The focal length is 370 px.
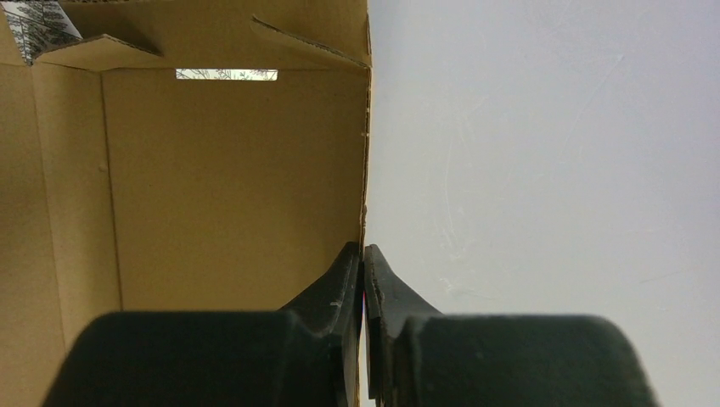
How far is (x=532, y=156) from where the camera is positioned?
50.6 centimetres

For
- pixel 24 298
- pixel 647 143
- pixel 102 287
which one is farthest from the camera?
pixel 647 143

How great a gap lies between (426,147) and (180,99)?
42.5 centimetres

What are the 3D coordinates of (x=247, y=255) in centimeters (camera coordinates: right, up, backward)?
(-5.3, -2.2, -16.6)

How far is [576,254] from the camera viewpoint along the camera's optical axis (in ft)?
1.644

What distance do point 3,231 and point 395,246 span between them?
1.561 ft

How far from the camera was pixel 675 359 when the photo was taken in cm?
48.2

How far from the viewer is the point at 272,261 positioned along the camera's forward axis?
165 mm

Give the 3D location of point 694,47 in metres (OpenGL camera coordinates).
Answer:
(0.403, 0.195, -0.444)

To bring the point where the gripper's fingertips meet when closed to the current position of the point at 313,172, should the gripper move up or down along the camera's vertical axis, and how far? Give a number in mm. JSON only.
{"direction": "up", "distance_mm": 33}

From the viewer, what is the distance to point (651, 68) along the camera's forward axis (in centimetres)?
45.7

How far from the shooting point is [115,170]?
0.169 metres

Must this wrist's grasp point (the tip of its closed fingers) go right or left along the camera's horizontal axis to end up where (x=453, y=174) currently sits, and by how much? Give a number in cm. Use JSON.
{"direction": "right", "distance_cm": 13.3}

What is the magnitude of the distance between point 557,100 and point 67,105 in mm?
523

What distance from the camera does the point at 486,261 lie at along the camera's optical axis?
1.761 ft

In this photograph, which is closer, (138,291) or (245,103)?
(245,103)

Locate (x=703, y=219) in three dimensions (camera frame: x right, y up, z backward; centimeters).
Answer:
(42.7, -1.4, -45.6)

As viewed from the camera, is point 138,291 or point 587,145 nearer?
point 138,291

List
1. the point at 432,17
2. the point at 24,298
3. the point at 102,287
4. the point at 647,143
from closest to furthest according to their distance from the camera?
the point at 24,298
the point at 102,287
the point at 647,143
the point at 432,17

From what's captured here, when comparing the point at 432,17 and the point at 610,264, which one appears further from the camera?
the point at 432,17

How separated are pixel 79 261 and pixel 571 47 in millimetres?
566

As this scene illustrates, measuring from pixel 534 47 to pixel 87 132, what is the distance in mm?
521

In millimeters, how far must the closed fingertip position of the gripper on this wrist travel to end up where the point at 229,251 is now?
63

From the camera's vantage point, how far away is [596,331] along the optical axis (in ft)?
0.110

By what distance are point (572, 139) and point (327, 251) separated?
0.459 meters

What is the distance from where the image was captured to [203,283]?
17.3 centimetres

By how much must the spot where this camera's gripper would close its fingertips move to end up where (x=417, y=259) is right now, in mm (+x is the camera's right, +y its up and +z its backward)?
(83, -60, -416)
